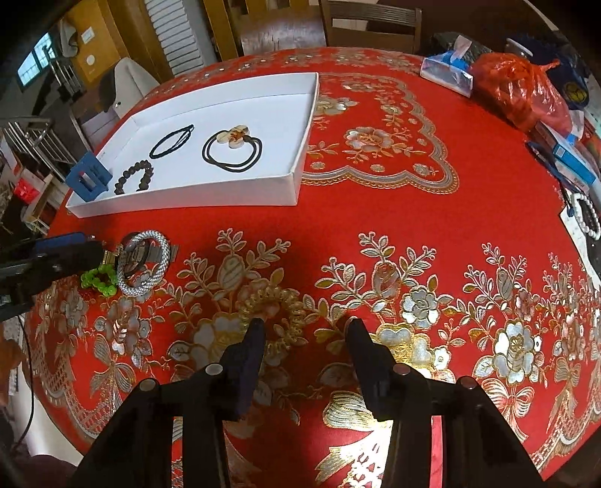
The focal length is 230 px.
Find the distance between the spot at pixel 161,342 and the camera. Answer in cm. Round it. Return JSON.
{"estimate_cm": 14}
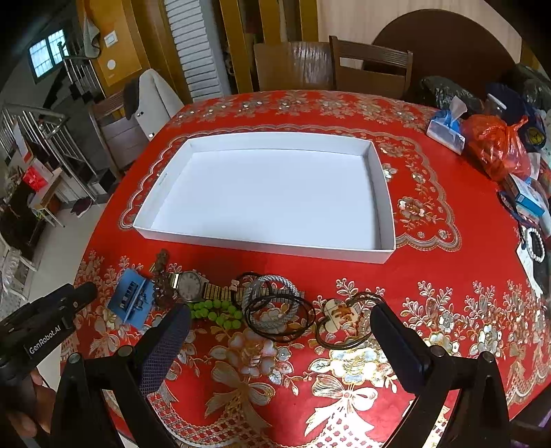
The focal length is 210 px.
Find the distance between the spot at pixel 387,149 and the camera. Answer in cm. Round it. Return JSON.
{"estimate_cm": 34}
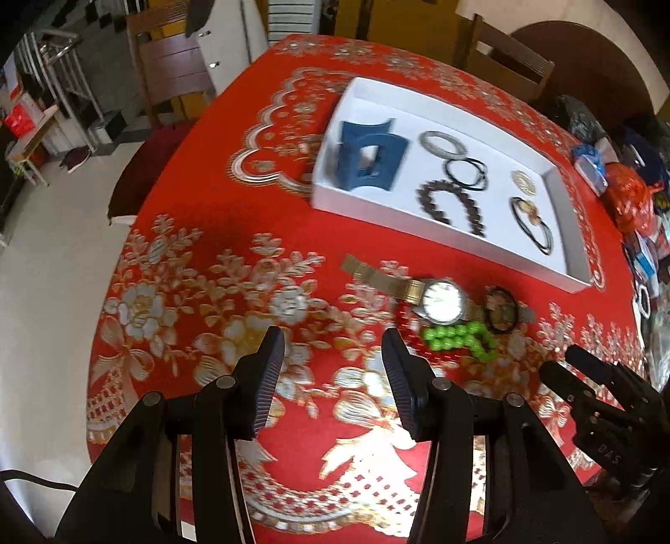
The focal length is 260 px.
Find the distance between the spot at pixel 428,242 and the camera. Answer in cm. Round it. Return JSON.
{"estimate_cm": 21}
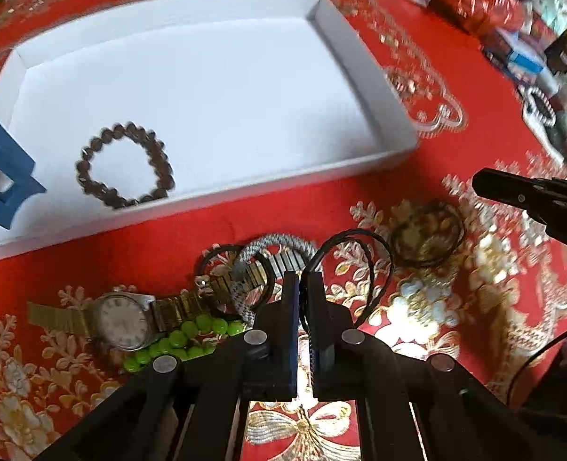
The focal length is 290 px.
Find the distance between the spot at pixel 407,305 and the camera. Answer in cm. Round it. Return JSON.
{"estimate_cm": 19}
